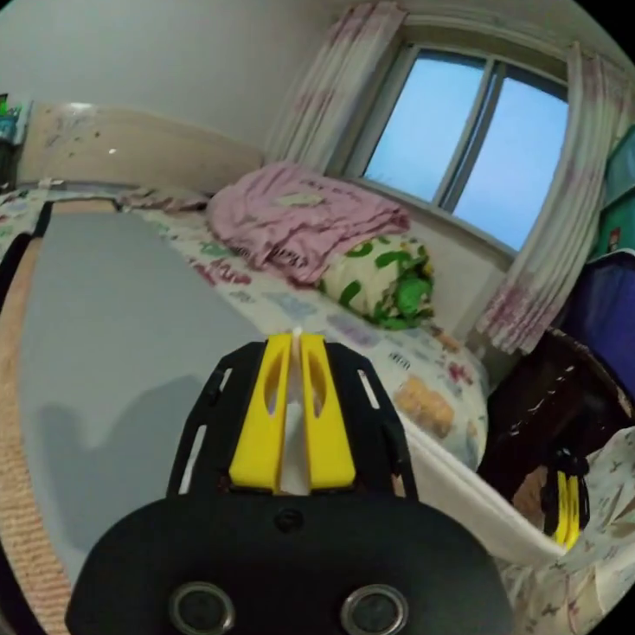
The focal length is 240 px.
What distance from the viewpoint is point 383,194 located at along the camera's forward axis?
1.889m

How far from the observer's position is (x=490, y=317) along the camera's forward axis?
4.114ft

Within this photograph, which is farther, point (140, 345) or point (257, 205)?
point (257, 205)

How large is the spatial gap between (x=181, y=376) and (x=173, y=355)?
0.191ft

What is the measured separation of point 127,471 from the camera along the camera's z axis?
8.09 inches

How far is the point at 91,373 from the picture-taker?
0.933 feet

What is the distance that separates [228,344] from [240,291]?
0.317m

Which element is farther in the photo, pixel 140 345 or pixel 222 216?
pixel 222 216

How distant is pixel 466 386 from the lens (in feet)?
2.960

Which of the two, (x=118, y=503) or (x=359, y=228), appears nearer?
(x=118, y=503)

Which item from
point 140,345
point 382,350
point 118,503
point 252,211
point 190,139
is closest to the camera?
point 118,503

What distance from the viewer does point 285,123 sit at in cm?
208.7

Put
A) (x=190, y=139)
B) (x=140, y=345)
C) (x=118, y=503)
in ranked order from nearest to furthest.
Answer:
(x=118, y=503)
(x=140, y=345)
(x=190, y=139)

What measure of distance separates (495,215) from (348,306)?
4.978ft

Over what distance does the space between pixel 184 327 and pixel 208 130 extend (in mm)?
2429

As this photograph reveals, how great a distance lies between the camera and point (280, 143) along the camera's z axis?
7.122 feet

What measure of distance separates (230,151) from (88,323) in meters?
2.530

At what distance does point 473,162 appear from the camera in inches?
60.43

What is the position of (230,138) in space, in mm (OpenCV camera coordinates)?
(-858, -1885, 2045)

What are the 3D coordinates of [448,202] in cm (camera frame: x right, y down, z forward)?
(108.5, -93.8, 172.7)

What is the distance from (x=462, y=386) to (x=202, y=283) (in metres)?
1.057

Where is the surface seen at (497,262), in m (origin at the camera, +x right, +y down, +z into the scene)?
(1.194, -0.372, 1.355)

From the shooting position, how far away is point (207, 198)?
1695 millimetres
